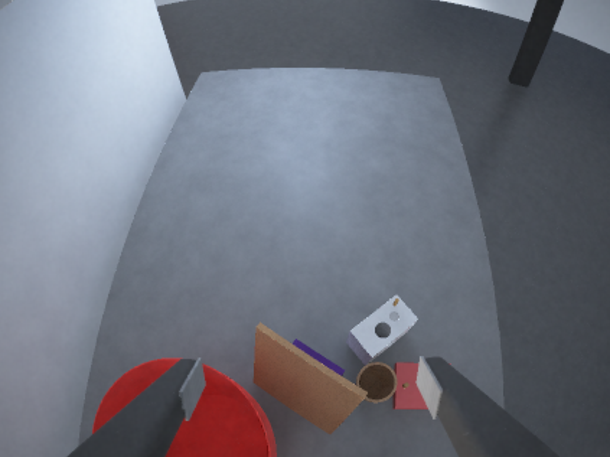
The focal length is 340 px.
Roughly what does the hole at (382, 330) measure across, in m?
0.025 meters

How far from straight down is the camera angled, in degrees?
32°

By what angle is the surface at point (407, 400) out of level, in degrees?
0°

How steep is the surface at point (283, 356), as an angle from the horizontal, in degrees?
71°

